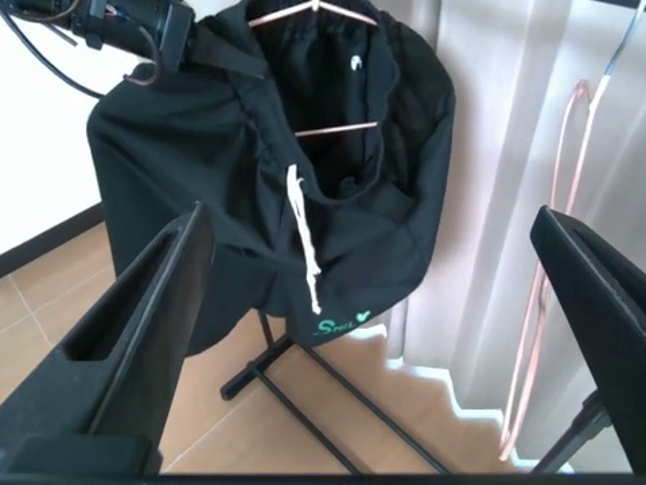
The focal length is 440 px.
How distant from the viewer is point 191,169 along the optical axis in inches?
19.78

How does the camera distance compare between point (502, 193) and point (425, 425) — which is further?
point (425, 425)

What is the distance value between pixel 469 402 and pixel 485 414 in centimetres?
6.0

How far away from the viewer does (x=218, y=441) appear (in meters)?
1.234

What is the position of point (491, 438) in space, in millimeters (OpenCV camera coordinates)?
(473, 546, 1181)

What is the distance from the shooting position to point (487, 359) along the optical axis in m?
1.070

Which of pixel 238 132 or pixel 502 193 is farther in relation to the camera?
pixel 502 193

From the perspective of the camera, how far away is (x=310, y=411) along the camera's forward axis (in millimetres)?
1257

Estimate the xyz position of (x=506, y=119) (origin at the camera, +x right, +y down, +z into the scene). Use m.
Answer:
(0.300, -0.201, 0.691)

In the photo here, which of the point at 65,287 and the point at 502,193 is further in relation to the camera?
the point at 65,287

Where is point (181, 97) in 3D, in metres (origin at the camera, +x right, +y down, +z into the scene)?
(-0.157, -0.161, 0.489)

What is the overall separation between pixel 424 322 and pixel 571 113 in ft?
2.315

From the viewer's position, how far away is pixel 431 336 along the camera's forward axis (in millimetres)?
1198

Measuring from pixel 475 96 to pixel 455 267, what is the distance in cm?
42.4

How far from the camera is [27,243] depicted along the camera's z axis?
5.917ft

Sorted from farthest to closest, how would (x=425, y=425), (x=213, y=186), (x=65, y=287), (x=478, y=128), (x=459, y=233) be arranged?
1. (x=65, y=287)
2. (x=425, y=425)
3. (x=459, y=233)
4. (x=478, y=128)
5. (x=213, y=186)

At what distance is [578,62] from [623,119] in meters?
0.097

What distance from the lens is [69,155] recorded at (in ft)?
5.872

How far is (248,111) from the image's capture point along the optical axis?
0.512 meters

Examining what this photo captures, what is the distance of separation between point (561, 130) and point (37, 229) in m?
1.989

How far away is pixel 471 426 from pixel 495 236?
647mm

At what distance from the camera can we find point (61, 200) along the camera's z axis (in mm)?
1867

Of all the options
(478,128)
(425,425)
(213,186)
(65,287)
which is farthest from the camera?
(65,287)
